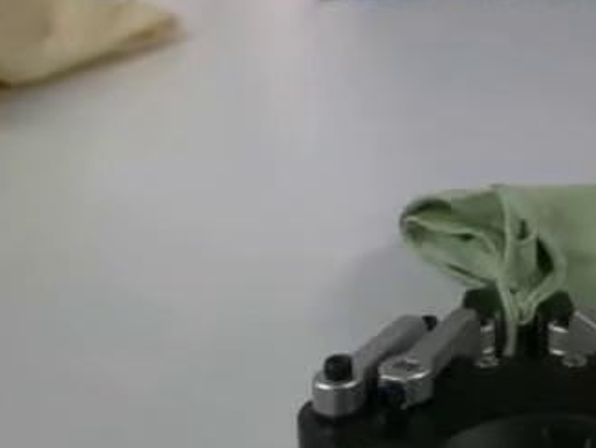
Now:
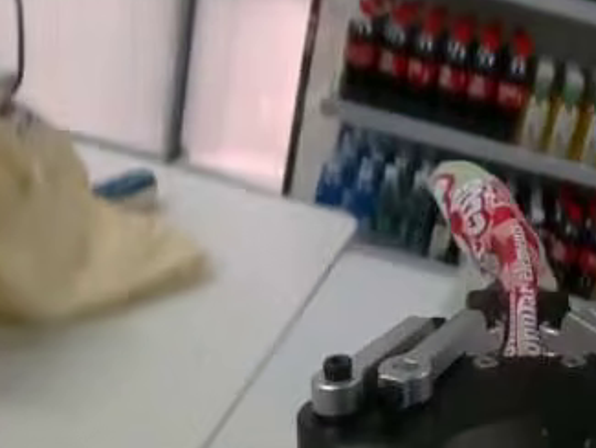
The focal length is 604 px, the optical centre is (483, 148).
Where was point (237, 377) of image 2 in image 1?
[208, 86]
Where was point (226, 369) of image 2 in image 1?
[197, 83]
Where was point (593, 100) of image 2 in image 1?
out of view
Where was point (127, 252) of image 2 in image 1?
[90, 18]
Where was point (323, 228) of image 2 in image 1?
out of view
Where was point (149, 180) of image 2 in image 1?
out of view
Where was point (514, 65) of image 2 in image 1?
out of view
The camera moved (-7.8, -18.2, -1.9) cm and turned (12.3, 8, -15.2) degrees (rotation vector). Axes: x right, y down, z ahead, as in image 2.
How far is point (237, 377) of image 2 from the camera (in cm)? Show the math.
In image 1: (208, 86)
Lens distortion: small
Without the rotation = (208, 86) rotated by (-12.3, -8, 15.2) degrees = (114, 129)
Parallax in y = 129 - 377 = -248 px
Pixels from centre = 129 - 148 = -19 px
Depth = (focal length * move down - pixels from centre * move ahead) / parallax = (604 * (-18.2) - (-19) * (-1.9)) / (-248) = (-10992.8 - 36.1) / (-248) = -11028.9 / (-248) = 44.5 cm
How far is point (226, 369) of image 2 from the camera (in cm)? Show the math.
In image 1: (197, 83)
Lens distortion: small
Without the rotation = (197, 83) rotated by (-12.3, -8, 15.2) degrees = (104, 123)
Parallax in y = 123 - 369 = -246 px
Pixels from centre = 123 - 148 = -25 px
Depth = (focal length * move down - pixels from centre * move ahead) / parallax = (604 * (-18.2) - (-25) * (-1.9)) / (-246) = (-10992.8 - 47.5) / (-246) = -11040.3 / (-246) = 44.9 cm
